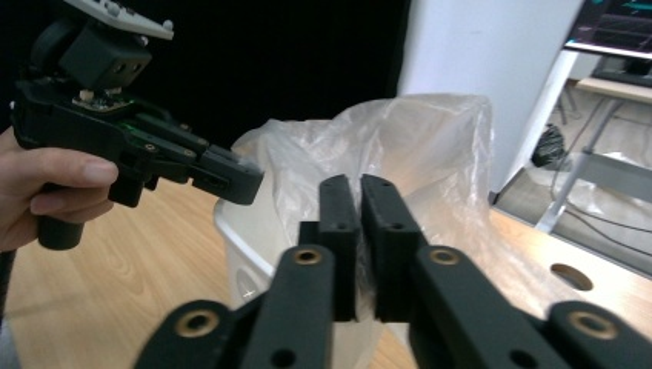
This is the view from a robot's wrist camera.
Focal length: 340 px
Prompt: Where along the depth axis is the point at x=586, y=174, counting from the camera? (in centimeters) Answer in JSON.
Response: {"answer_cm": 158.9}

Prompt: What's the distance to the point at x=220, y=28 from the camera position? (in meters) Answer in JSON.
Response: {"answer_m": 1.235}

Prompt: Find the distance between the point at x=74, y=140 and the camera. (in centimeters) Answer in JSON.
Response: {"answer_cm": 17.5}

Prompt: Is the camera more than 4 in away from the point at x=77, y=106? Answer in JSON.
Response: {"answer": true}

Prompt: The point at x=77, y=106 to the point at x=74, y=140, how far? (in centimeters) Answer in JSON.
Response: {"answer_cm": 1.8}

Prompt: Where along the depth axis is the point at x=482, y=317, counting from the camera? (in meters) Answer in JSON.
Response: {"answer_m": 0.051}

